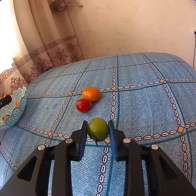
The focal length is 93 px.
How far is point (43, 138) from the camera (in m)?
0.17
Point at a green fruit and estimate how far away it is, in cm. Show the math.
Location: (97, 128)
Edge pixels: (89, 137), (106, 122)
Apparent span = √((106 − 89)² + (137 − 122)²) = 23 px
True span ≈ 2.8 cm
Distance from the camera = focal length × true span / apparent span = 93 × 2.8 / 23 = 11.3 cm
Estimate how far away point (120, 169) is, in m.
0.10
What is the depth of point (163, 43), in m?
0.69
